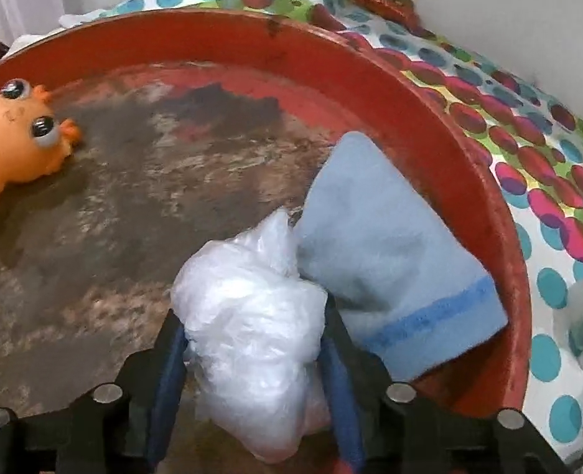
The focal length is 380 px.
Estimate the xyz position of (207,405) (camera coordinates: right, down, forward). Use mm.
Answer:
(-22, 47, 97)

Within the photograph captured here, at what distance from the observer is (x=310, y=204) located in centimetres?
14.6

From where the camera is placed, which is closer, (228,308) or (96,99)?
(228,308)

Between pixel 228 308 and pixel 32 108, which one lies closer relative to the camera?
pixel 228 308

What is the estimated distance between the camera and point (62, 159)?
0.563 ft

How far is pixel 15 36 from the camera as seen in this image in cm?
97.2

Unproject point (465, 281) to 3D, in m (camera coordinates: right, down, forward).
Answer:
(0.057, 0.015, 0.116)

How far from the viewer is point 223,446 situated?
0.393 feet

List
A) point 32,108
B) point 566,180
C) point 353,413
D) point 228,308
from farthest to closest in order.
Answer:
point 566,180 > point 32,108 > point 228,308 > point 353,413

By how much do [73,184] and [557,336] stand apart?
0.849 ft

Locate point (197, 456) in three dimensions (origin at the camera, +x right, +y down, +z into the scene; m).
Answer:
(-0.031, 0.078, 0.116)

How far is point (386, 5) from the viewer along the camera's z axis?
292 mm

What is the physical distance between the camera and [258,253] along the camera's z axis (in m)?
0.116

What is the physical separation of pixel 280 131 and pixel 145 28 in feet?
0.388

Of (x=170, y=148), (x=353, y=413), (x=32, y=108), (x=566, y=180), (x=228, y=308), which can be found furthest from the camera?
(x=566, y=180)

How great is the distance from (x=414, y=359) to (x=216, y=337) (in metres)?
0.061

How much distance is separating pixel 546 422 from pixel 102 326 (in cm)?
20.0

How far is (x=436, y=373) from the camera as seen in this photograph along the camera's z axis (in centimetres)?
13.7

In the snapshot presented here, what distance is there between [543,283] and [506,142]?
0.343 ft

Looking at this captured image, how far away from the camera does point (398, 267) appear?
0.122 meters

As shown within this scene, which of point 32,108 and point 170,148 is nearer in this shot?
point 32,108

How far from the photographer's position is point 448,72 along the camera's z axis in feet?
0.866

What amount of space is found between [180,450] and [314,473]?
0.157 ft
